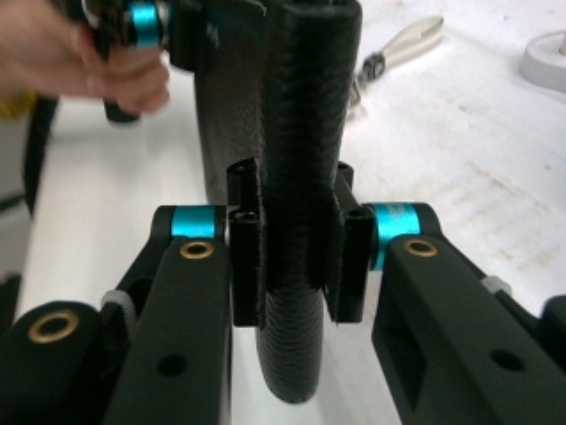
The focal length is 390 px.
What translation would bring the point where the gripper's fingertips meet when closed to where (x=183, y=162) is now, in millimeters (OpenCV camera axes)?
(-73, -43, 160)

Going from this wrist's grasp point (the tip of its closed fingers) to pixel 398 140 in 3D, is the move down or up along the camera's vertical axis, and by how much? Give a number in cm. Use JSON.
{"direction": "up", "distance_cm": 5.1}

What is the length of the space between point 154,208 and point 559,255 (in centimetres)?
21.3

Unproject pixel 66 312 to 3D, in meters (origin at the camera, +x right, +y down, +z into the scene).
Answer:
(-0.033, 0.015, 0.057)

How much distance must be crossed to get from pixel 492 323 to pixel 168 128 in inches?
11.71

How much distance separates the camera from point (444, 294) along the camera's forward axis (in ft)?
0.205

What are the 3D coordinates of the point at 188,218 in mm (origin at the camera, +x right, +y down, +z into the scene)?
(-22, 1, 89)

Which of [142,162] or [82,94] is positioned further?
[142,162]

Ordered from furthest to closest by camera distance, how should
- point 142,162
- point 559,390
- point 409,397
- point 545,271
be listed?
1. point 142,162
2. point 545,271
3. point 409,397
4. point 559,390

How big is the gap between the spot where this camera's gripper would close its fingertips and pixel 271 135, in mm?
39

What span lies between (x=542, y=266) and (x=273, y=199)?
0.141 m

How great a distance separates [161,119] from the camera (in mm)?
326

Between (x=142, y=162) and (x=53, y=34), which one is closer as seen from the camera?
(x=53, y=34)

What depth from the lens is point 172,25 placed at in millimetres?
149

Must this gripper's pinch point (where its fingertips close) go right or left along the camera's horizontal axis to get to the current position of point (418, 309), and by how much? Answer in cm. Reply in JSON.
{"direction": "right", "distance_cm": 2.1}

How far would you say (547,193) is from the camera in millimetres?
196

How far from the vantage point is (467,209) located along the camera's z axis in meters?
0.197

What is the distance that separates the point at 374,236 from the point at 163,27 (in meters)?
0.126

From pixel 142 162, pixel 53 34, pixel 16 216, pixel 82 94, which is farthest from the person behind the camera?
pixel 16 216

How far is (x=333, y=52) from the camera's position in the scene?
71mm

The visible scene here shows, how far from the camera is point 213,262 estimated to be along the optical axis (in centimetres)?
6.9

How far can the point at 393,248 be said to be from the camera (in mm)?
76

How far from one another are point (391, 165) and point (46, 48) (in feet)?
0.708

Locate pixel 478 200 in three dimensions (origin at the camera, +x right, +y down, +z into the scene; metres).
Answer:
(0.098, -0.006, 0.200)

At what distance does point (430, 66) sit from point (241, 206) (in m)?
0.274

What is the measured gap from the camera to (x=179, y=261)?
0.226 feet
